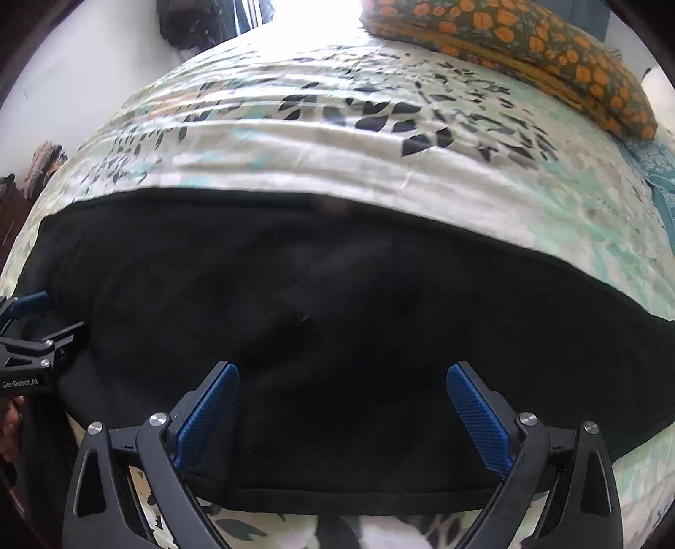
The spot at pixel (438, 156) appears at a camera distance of 19.9 cm.
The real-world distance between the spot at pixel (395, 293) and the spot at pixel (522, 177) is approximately 20.8 cm.
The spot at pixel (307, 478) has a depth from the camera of 9.2 cm.
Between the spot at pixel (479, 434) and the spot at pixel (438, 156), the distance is 21.7 cm.
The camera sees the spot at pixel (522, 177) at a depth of 20.0 cm.
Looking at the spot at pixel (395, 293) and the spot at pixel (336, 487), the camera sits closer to the spot at pixel (336, 487).
